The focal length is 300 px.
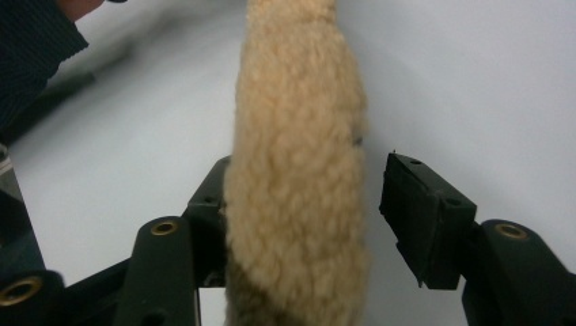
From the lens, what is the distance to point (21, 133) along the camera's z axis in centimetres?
25.3

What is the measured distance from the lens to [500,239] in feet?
0.210

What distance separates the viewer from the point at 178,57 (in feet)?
0.867

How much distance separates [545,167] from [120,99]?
1.023ft

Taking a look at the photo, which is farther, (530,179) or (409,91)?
(409,91)

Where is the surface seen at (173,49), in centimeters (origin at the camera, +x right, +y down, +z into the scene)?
(-10.5, -10.4, 27.0)

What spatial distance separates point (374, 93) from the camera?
21.4 cm

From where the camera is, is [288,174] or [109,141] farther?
[109,141]

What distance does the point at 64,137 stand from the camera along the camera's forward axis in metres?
0.243

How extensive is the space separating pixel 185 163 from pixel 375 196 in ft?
0.438

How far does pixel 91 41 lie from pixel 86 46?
54 mm

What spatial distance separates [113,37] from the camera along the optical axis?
293mm

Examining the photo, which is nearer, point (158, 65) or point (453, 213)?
point (453, 213)

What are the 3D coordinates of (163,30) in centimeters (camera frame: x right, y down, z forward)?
(-12.0, -12.8, 28.5)

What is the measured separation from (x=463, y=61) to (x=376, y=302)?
17.8 cm

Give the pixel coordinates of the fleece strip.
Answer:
[299,136]

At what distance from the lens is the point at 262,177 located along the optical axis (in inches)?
2.84

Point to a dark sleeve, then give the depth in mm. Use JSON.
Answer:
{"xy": [33, 46], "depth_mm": 230}

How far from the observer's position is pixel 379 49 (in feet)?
0.759
